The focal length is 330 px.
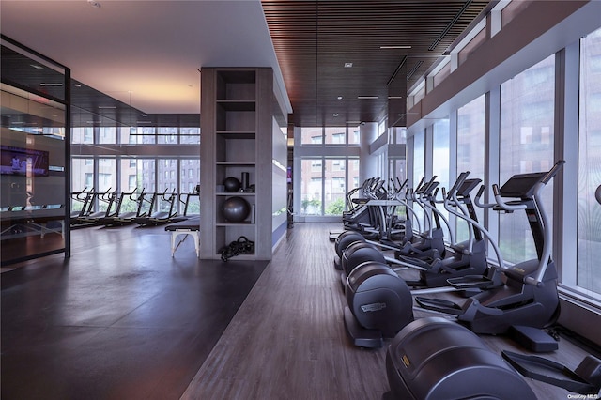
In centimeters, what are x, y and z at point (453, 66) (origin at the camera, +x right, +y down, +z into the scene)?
(271, -237, 594)

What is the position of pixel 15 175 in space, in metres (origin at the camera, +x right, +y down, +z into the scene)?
(-4.15, -0.36, 4.88)

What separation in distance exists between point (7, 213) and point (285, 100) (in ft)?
18.7

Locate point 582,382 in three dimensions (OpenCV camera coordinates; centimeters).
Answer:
(139, 90, 165)

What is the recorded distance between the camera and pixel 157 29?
427 cm

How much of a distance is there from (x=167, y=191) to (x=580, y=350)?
43.1ft

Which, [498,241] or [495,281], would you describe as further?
[498,241]

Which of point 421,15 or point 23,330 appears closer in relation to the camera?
point 23,330

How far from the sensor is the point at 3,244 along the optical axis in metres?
4.76

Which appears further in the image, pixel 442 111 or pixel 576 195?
pixel 442 111

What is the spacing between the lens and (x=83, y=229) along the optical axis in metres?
9.94

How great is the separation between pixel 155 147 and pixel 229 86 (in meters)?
7.91

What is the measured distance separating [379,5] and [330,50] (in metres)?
1.62

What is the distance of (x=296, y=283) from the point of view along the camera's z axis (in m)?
4.31

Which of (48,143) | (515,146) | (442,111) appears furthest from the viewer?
(442,111)

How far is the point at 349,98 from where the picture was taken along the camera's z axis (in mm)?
9062

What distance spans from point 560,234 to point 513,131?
1837 millimetres

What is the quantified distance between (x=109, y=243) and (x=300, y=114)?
675cm

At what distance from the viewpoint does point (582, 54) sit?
3377mm

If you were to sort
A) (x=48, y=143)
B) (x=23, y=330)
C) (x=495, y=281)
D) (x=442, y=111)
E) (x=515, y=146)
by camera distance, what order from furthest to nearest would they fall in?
(x=442, y=111), (x=48, y=143), (x=515, y=146), (x=495, y=281), (x=23, y=330)

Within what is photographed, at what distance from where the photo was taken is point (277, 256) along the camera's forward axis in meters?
6.10

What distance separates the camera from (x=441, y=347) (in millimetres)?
1379

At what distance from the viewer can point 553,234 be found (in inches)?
138
